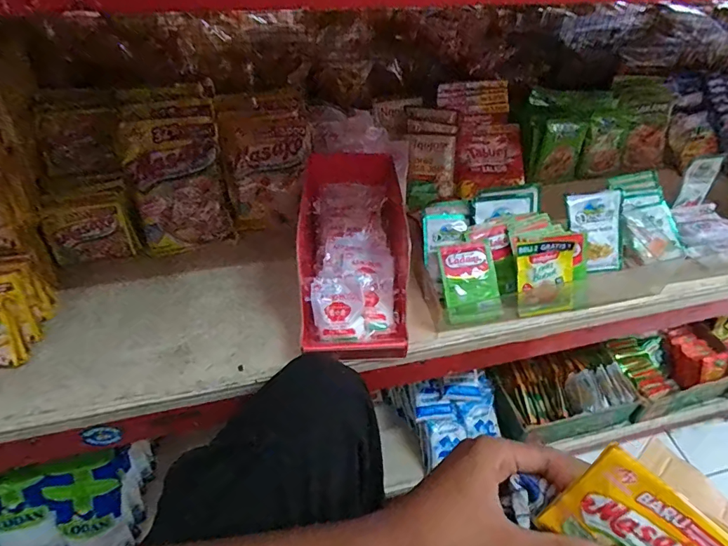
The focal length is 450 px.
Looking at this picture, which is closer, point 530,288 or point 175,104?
point 530,288

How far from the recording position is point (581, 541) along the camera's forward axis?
10.42 inches

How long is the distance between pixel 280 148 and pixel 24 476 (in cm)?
62.1

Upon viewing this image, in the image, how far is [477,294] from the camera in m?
0.521

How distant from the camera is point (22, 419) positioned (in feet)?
1.463

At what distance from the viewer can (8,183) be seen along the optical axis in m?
0.506

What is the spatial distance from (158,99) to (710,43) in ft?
3.156

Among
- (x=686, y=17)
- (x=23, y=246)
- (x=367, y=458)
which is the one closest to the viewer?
(x=367, y=458)

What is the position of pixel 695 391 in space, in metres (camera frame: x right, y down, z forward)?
(0.675, 0.241, 0.861)

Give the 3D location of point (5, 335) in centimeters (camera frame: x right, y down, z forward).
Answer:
(-36.0, 6.3, 47.9)

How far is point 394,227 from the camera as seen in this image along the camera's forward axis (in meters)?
0.577

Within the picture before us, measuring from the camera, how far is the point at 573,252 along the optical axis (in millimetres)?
505

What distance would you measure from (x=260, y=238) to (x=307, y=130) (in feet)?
0.548

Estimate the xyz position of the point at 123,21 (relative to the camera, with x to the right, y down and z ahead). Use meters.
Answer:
(-0.310, -0.326, 0.603)

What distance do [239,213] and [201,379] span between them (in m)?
0.246

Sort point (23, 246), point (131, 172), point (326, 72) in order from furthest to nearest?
point (326, 72)
point (131, 172)
point (23, 246)

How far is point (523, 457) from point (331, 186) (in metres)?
0.422

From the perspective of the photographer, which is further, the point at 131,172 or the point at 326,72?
the point at 326,72

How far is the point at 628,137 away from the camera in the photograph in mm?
751

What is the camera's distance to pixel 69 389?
0.480 m

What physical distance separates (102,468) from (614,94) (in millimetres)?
1032

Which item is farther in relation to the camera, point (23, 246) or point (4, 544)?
point (4, 544)

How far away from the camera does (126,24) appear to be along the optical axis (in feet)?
2.005
